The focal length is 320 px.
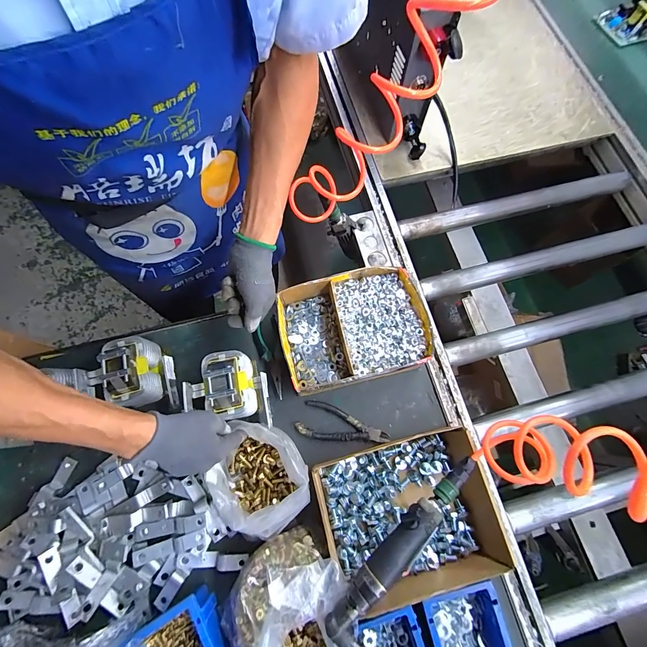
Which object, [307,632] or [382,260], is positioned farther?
[382,260]

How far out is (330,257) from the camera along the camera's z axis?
1.517 meters

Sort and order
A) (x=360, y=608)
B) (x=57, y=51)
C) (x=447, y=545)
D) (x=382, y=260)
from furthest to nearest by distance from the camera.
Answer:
(x=382, y=260)
(x=447, y=545)
(x=360, y=608)
(x=57, y=51)

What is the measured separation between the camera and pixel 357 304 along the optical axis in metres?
0.575

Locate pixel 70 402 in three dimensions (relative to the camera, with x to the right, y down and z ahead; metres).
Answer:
(-0.261, 0.081, 0.328)

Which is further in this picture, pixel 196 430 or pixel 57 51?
pixel 196 430

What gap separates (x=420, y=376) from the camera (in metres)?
0.583

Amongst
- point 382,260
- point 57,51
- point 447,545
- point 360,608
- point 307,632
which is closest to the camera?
point 57,51

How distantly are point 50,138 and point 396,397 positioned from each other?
21.43 inches

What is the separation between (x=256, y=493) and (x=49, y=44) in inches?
21.14

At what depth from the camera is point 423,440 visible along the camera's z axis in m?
0.534

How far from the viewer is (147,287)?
634 millimetres

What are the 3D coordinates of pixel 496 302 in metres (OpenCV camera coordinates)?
(0.486, -0.059, 0.892)

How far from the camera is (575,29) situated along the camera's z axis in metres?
0.890

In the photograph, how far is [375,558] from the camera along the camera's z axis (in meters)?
0.418

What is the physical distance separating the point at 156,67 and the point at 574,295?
194.7 centimetres

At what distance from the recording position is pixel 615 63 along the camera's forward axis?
0.842 meters

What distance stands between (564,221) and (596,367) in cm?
63.8

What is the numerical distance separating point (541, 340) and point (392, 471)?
415mm

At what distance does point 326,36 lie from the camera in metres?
0.329

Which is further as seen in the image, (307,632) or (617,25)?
(617,25)

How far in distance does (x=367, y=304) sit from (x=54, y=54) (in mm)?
475

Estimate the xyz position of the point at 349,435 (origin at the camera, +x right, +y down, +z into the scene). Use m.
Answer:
(0.045, 0.191, 0.544)
